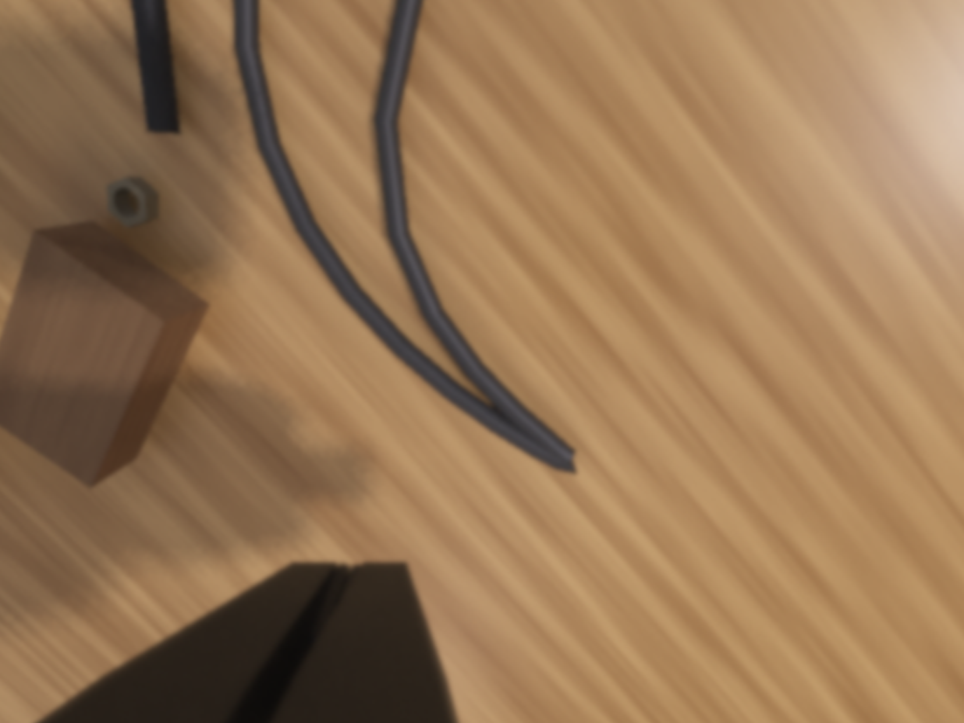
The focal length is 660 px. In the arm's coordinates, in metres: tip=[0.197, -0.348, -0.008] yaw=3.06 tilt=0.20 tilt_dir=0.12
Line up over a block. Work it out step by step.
Block: at (87, 349)
Spot straight below the gripper: (474, 412)
Gap right in the picture ≈ -0.088 m
Gap up in the picture ≈ 0.014 m
Picture right, in the arm's axes = (cos(yaw), sin(yaw)) = (cos(3.06), sin(3.06)) = (-0.997, 0.082)
Picture up, in the arm's axes = (-sin(yaw), cos(yaw)) = (-0.082, -0.997)
Move = gap right × picture right + gap up × picture up = -0.088 × (-0.997, 0.082) + 0.014 × (-0.082, -0.997) = (0.087, -0.021) m
New position = tip + move = (0.197, -0.348) + (0.087, -0.021) = (0.284, -0.369) m
Distance to move = √(0.087² + (-0.021)²) = 0.089 m
Lined up before the move (within 0.02 m)? 0.089 ≥ 0.02, so no
